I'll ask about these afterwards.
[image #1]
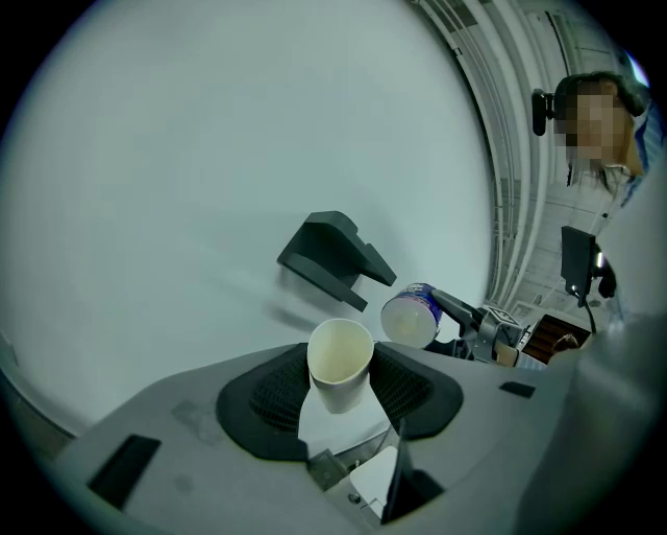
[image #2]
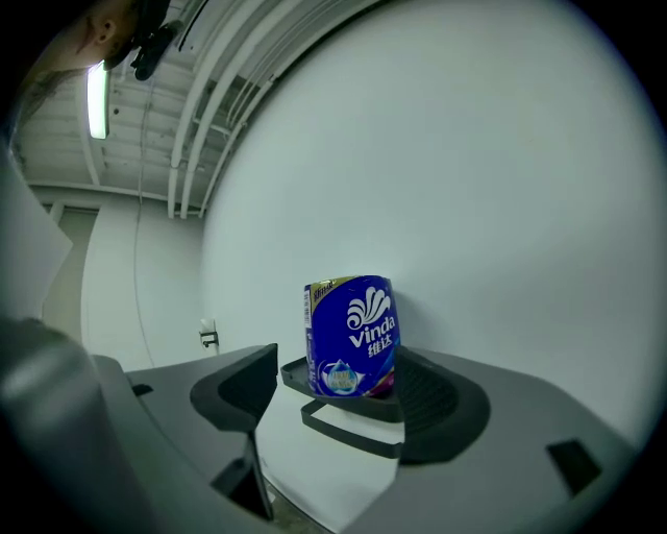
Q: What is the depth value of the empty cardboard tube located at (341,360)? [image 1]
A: 10.8cm
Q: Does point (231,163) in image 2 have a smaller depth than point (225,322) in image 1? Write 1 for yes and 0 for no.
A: 0
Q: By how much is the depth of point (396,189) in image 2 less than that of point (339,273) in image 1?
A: 11.8cm
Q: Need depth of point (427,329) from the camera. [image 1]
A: 22.6cm
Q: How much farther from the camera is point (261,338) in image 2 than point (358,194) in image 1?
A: 12.5cm
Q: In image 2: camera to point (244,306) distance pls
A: 51.3cm
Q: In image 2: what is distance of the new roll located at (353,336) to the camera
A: 12.1cm
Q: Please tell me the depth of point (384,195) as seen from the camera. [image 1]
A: 32.9cm
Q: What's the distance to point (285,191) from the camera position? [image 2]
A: 39.4cm
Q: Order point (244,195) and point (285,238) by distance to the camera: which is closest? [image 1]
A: point (244,195)
